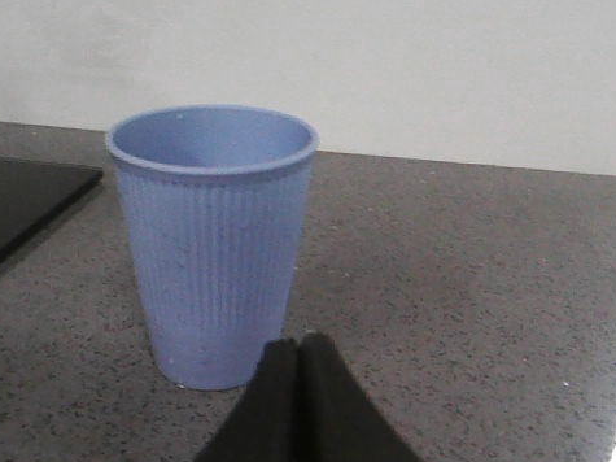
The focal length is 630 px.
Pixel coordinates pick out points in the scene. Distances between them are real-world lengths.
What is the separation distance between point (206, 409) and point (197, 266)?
0.220 feet

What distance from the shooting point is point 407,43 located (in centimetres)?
50.5

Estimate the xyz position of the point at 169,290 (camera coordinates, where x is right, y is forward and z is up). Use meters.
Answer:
(-0.053, 0.244, -0.023)

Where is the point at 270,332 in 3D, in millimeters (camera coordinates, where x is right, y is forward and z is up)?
(-16, 273, -43)

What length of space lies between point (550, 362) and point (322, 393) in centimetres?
24.3

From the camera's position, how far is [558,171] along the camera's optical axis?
0.52 m

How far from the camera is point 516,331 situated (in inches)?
12.82

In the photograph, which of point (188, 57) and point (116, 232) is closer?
point (116, 232)

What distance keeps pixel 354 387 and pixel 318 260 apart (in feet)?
0.94

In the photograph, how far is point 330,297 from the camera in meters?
0.34

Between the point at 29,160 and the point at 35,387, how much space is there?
253mm

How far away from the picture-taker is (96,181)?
1.501ft

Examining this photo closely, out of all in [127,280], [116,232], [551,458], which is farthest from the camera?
[116,232]

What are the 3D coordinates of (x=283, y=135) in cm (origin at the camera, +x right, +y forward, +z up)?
(-1.1, 27.5, 4.2)

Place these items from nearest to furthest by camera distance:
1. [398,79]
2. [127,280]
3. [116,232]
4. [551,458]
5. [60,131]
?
[551,458], [127,280], [116,232], [398,79], [60,131]

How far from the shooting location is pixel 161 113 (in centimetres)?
27.4

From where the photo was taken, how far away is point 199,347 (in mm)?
259

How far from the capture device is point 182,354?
0.864 feet

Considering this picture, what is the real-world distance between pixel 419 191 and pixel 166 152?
0.811 ft

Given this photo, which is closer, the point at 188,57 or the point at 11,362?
the point at 11,362

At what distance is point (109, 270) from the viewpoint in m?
0.36

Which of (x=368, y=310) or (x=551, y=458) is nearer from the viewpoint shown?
(x=551, y=458)

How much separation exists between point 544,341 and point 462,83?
260 mm
